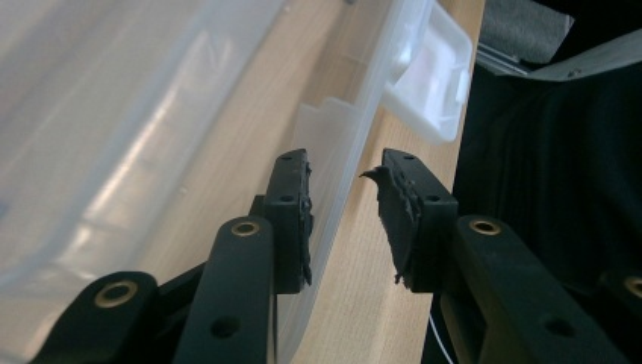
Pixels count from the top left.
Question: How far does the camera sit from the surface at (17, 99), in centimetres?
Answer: Around 18.9 centimetres.

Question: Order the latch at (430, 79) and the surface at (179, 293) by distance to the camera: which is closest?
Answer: That would be the surface at (179, 293).

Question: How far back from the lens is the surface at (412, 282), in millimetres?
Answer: Its depth is about 87 millimetres.

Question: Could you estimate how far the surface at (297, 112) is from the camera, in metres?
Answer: Its depth is about 0.221 metres.

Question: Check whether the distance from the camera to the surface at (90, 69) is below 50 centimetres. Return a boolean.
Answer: True

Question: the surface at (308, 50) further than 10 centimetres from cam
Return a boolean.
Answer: True

